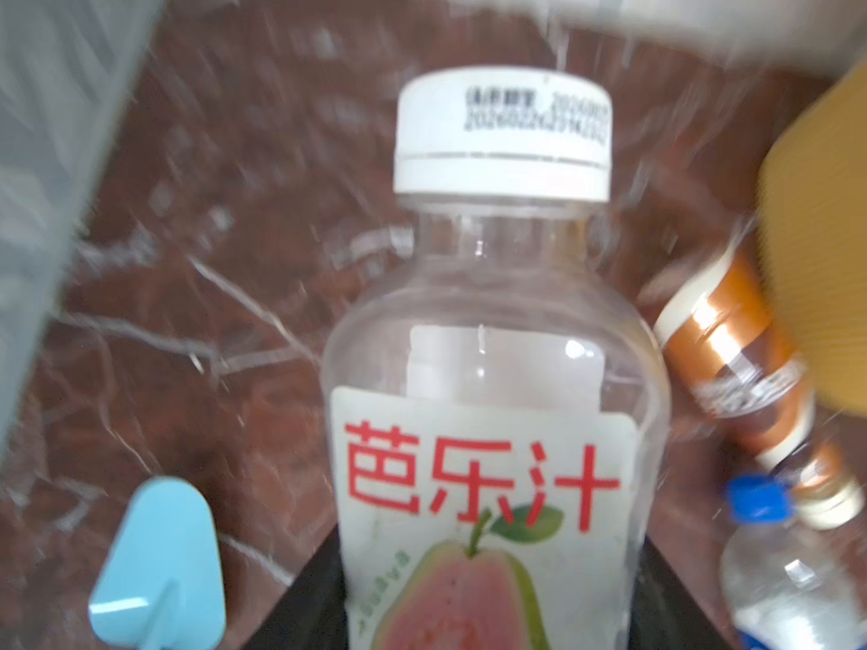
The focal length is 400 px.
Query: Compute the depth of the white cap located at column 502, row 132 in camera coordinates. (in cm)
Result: 6.0 cm
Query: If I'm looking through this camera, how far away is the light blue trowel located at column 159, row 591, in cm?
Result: 22.4 cm
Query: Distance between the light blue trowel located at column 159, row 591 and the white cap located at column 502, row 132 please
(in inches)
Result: 12.0 in
